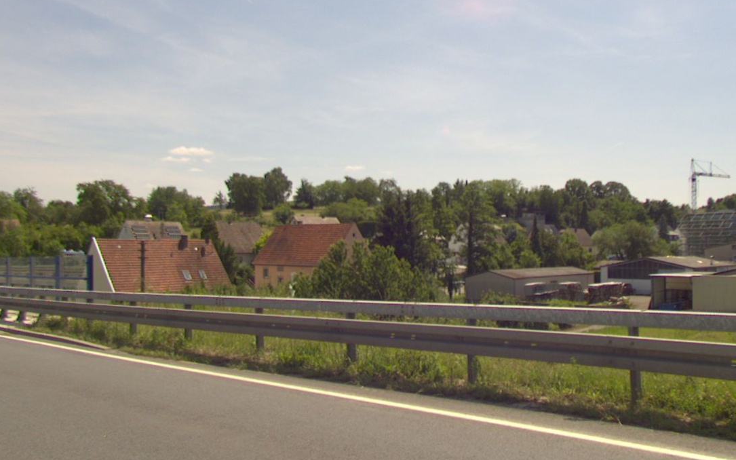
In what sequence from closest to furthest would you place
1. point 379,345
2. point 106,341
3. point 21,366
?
point 379,345 → point 21,366 → point 106,341

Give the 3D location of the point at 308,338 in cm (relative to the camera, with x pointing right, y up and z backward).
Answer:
(-78, -145, -927)

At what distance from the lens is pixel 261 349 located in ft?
34.4

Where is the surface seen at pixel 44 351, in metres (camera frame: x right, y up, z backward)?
(-5.74, -2.11, -12.44)

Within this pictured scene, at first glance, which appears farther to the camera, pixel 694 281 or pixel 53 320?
pixel 694 281

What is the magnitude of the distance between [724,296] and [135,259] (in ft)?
210

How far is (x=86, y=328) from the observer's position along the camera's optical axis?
1446 centimetres

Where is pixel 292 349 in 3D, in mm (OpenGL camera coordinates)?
(-1102, -1726, -10151)

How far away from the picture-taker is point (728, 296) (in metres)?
70.7

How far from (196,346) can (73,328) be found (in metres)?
4.49

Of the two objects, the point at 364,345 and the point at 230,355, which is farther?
the point at 230,355

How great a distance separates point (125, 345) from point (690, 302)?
76.8m

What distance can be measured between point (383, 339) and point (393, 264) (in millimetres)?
48379

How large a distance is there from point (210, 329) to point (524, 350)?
5645mm

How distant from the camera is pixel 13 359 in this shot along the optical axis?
1146 cm

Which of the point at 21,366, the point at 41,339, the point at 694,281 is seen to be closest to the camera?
the point at 21,366

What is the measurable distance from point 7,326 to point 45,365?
6.89 meters

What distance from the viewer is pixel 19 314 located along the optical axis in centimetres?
1978

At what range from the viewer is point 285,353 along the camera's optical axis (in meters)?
10.2

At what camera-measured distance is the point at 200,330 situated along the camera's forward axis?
11.1 m

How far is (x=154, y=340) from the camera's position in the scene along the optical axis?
487 inches

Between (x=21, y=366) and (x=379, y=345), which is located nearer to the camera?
(x=379, y=345)

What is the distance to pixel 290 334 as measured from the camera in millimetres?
9564
